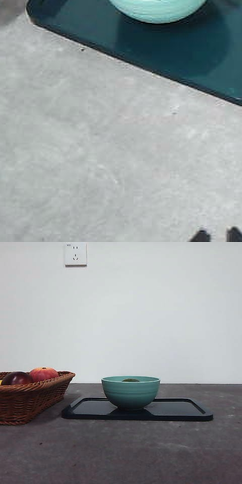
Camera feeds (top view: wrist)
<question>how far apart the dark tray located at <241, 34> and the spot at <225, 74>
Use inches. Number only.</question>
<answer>2</answer>
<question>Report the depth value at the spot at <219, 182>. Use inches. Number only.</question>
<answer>15</answer>
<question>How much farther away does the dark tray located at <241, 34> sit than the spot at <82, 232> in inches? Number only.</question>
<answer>3</answer>
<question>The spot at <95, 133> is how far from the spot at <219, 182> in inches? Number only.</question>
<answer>5</answer>
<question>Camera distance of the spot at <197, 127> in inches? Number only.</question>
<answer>17</answer>
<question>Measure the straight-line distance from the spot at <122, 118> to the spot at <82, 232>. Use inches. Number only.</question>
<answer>4</answer>
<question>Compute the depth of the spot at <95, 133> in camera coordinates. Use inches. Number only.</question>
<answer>17</answer>
